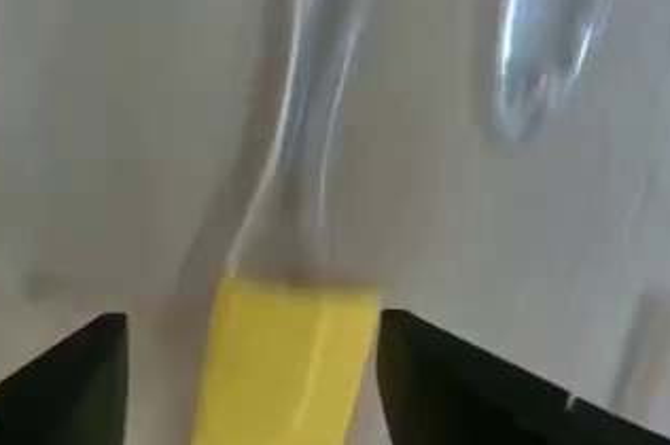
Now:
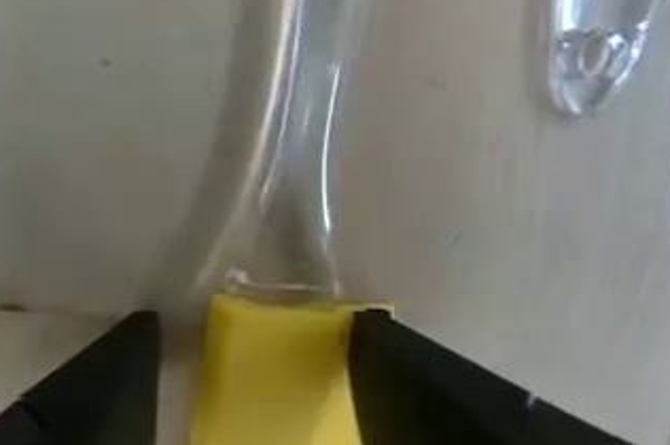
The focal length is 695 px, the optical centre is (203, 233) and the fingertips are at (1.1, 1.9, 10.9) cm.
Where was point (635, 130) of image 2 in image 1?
[567, 148]
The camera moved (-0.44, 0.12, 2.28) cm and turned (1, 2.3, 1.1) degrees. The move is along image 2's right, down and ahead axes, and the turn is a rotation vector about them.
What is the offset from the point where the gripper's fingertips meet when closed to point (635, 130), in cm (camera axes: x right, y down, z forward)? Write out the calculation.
In image 1: (567, 148)
Lens distortion: small
Without the rotation = (567, 148) rotated by (-1, -2.3, -1.1) degrees = (530, 155)
Disparity in x = 530 - 635 = -105 px
Pixels from centre = 530 - 203 = 327 px
Depth = (focal length * move right - pixels from centre * move ahead) / disparity = (695 * (-0.44) - 327 * 2.28) / (-105) = (-305.8 - 745.56) / (-105) = -1051.36 / (-105) = 10.0 cm
Right of the camera = (x - centre x) * depth / focal length = (635 - 203) * 10.0 / 695 = 6.2 cm
Down from the camera = (y - centre y) * depth / focal length = (130 - 233) * 10.0 / 695 = -1.5 cm
From the fingertips = (right, down, depth) - fingertips = (6.2, -1.5, 10.0) - (1.1, 1.9, 10.9) = (5.1, -3.4, -0.9) cm
Would the fingertips close on that exact spot? no
